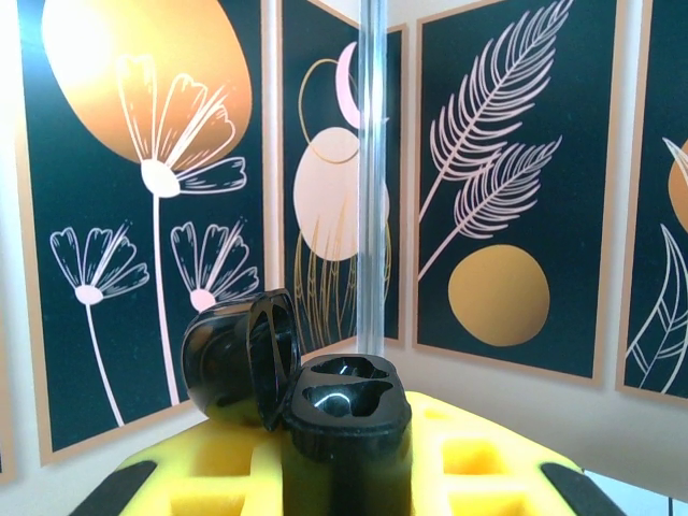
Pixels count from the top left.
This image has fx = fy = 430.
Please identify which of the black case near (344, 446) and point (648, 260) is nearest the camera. The black case near (344, 446)
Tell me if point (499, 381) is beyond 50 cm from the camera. Yep
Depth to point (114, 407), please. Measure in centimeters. About 50.0 cm
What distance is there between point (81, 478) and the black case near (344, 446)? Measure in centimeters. About 55.2 cm
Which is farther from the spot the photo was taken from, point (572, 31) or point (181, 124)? Point (572, 31)
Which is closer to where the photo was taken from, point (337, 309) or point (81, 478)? Point (81, 478)
